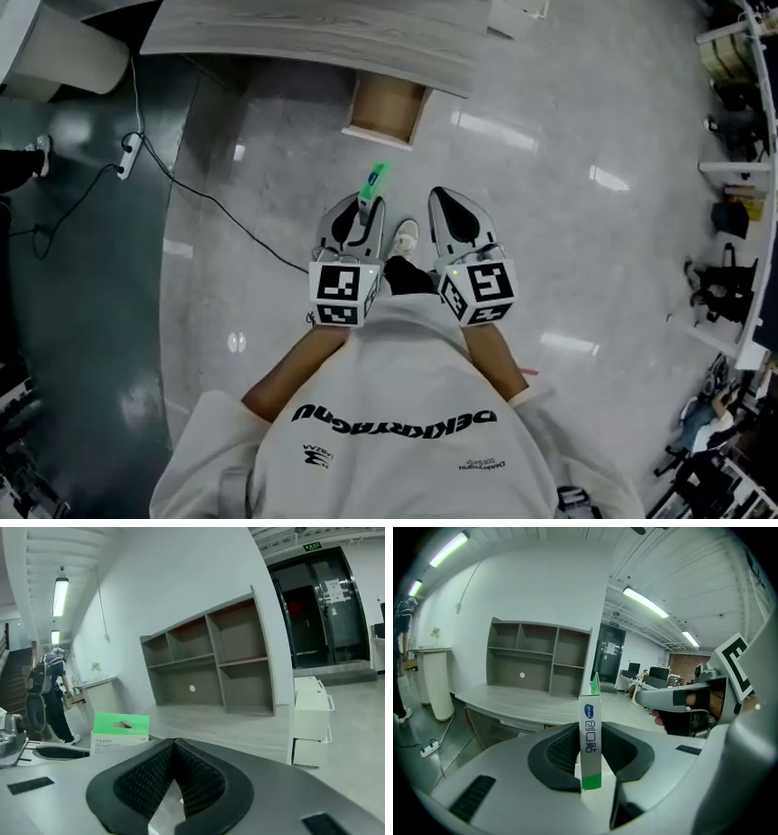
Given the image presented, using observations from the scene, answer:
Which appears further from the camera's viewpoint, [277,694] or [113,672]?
[113,672]

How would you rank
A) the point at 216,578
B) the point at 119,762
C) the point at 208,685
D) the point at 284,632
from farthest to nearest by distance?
the point at 208,685
the point at 216,578
the point at 284,632
the point at 119,762

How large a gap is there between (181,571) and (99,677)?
192.8cm

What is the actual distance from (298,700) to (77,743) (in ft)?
8.450

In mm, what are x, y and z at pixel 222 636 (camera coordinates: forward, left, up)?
(764, -179, 255)

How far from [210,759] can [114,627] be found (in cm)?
178.8

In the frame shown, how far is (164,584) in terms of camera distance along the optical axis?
2.858ft

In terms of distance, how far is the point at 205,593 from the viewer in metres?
0.735

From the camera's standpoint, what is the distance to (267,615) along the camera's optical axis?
603 millimetres

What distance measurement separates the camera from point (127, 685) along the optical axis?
1543mm

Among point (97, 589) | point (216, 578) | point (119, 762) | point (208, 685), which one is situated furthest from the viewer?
point (97, 589)

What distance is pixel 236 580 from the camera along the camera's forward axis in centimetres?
62.1

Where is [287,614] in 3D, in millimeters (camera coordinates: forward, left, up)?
(2850, -2394, 1611)

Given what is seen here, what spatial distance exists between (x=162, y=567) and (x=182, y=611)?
0.427 metres

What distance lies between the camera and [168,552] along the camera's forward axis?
757 millimetres

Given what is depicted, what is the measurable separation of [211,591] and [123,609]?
102.9 centimetres

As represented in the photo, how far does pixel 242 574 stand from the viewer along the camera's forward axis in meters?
0.594

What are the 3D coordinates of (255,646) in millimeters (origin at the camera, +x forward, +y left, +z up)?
(679, -334, 181)

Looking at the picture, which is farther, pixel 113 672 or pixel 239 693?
pixel 113 672

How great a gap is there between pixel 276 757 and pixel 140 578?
150.4 centimetres

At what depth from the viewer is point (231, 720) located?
0.678 m

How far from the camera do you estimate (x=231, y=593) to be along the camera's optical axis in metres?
0.660

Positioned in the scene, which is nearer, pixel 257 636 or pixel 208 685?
pixel 257 636
